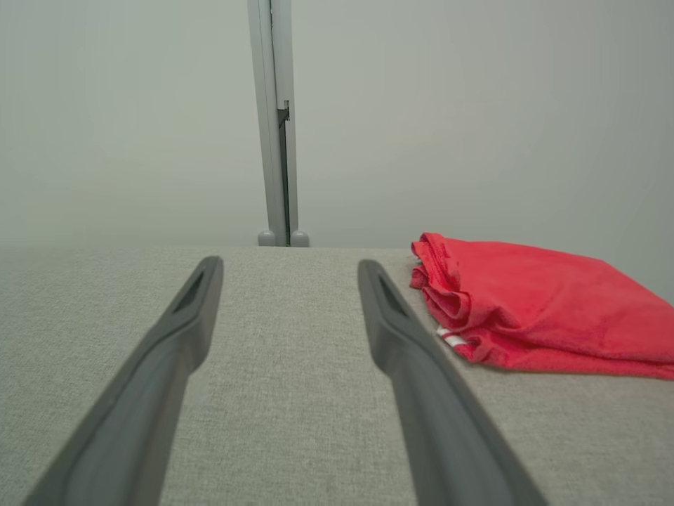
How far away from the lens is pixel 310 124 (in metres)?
0.602

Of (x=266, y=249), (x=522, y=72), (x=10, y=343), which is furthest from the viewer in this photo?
(x=522, y=72)

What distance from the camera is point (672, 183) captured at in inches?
25.31

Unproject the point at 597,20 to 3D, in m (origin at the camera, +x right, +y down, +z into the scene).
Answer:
(0.382, -0.341, 0.523)

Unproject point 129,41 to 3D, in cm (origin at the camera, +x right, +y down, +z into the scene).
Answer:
(-35.0, -36.0, 53.0)

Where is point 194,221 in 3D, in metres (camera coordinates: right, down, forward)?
(-0.305, -0.068, 0.700)

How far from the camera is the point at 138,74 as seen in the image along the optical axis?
555 mm

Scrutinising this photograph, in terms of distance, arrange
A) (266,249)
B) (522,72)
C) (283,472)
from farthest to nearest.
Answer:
(522,72), (266,249), (283,472)

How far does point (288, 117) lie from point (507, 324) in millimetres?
492

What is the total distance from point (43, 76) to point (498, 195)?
869 millimetres

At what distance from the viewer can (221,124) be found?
59.9cm

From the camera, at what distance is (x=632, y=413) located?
236 millimetres

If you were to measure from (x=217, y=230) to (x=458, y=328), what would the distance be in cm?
57.1

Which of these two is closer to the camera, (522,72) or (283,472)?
(283,472)

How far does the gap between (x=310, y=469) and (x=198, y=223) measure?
612 mm

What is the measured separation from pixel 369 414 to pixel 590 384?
15.9 cm

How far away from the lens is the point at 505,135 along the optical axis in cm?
60.8

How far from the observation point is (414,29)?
0.528 m

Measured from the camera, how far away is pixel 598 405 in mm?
240

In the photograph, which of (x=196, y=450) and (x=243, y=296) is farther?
(x=243, y=296)

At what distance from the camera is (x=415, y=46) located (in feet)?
1.775

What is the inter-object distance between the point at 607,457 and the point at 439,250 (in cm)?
19.5

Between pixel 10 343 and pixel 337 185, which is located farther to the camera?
pixel 337 185
